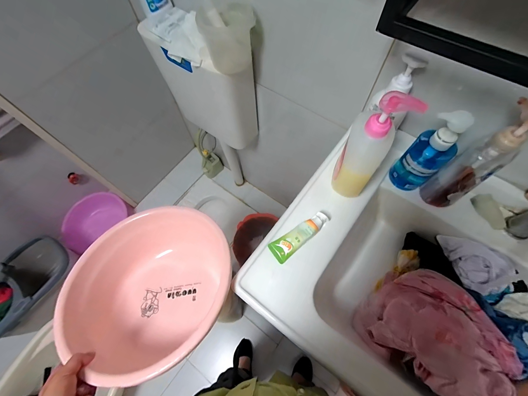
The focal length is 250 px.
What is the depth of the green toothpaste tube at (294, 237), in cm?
49.4
